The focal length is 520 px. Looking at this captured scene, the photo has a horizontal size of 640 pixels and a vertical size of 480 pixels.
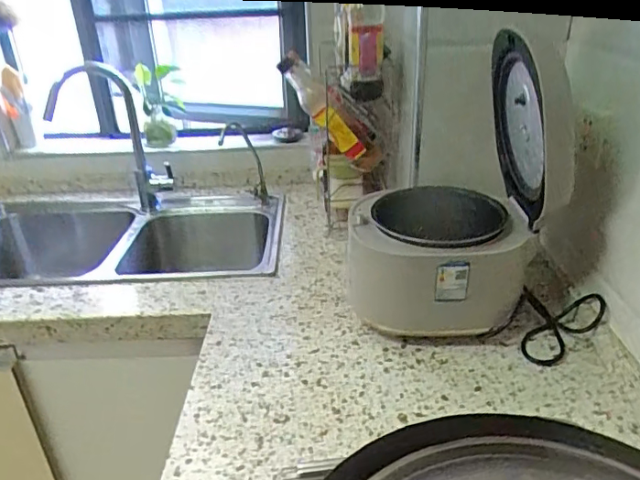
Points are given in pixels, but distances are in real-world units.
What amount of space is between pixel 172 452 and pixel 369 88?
70.0 centimetres

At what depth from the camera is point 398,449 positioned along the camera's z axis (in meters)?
0.434

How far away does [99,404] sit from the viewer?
0.956 meters

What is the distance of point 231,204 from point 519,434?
3.112 feet

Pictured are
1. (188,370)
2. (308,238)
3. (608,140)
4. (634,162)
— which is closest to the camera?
(634,162)

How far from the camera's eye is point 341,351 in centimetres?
77.9

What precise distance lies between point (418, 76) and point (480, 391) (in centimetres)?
54.8

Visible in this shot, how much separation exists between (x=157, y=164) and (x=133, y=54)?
917 millimetres

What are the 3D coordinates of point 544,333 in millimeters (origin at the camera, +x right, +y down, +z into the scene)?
(340, 142, 790)

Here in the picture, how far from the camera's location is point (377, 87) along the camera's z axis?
0.986 metres

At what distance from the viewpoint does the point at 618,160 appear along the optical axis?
0.727 metres

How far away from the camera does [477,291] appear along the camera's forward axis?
73.1 centimetres

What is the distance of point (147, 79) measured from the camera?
1.407 metres

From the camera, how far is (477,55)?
0.904 meters

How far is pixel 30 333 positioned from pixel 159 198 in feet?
1.716

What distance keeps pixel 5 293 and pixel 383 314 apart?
0.676 metres

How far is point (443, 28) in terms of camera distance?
84.0 centimetres

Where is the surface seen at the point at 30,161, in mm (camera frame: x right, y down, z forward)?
(-739, -200, 1336)

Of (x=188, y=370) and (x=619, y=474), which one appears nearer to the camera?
(x=619, y=474)

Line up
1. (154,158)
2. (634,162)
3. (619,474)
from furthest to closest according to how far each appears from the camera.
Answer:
(154,158) > (634,162) > (619,474)

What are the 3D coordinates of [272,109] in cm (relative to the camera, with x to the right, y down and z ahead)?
(-13.0, -35.6, 142.4)

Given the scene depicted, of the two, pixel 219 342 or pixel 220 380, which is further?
pixel 219 342
